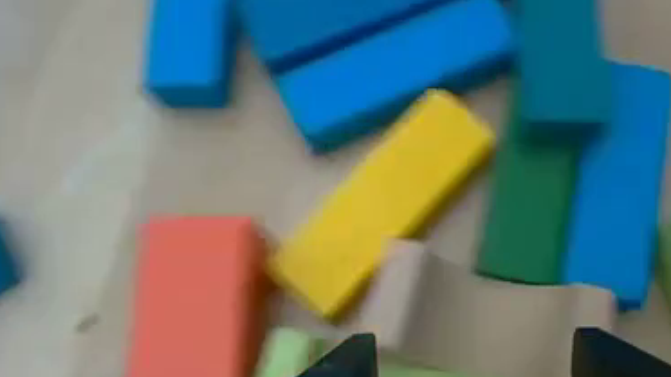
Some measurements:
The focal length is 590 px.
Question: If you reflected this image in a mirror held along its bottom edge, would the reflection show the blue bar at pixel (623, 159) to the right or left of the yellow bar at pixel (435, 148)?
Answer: Right.

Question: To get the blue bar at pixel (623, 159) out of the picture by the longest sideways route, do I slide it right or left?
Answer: Left.

